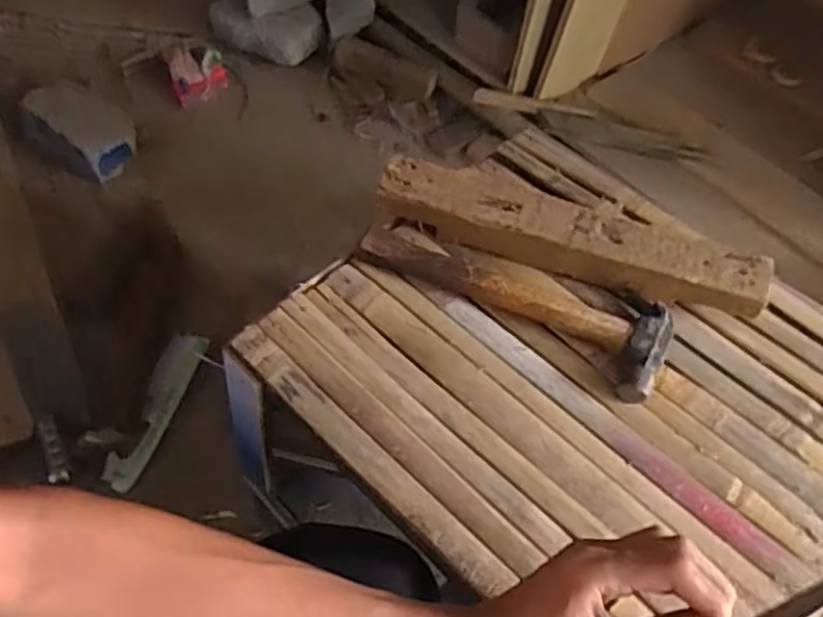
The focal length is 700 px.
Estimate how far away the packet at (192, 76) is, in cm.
126.1
